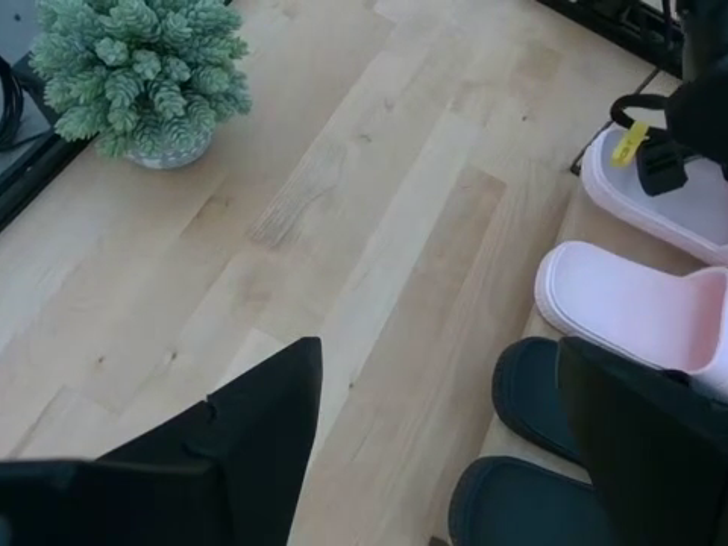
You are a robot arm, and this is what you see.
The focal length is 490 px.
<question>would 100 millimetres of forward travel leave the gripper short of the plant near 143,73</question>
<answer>Yep.</answer>
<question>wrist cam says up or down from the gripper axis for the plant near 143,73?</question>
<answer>Up.</answer>
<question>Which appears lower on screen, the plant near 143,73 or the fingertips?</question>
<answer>The fingertips.</answer>
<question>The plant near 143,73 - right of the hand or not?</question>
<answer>Nope.</answer>
